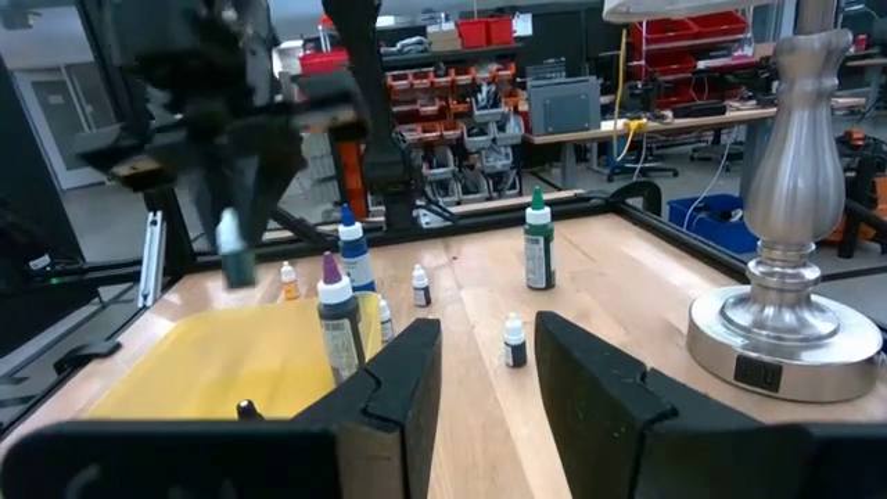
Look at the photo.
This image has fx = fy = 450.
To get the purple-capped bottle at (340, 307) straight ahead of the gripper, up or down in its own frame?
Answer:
down
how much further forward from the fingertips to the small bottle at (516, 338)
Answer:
24.4cm
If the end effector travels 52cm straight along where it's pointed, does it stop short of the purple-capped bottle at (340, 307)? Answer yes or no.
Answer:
no
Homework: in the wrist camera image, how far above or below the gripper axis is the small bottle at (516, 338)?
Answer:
15.3cm down
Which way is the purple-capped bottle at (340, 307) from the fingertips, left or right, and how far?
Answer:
9.5cm left
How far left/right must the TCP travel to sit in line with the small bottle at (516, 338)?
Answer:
5.0cm right
